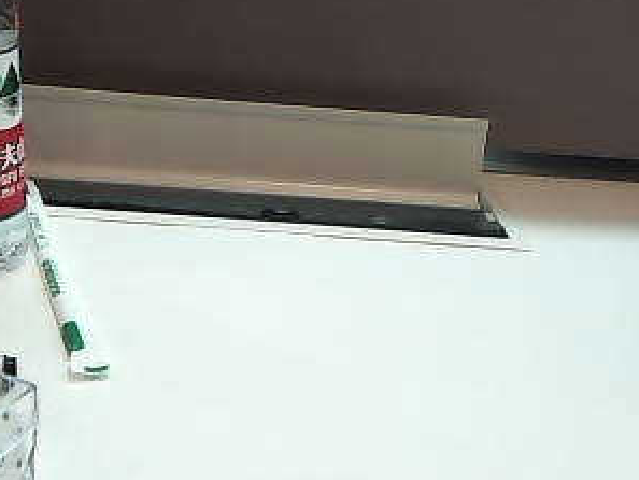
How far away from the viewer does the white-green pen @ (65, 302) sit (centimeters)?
49.9 cm
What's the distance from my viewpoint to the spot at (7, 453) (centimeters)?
35.1 cm
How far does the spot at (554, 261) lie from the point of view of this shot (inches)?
25.0 in
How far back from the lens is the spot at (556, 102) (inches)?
29.6 in
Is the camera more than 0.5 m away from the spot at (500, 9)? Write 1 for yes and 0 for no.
1
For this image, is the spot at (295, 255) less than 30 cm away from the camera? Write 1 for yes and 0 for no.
0
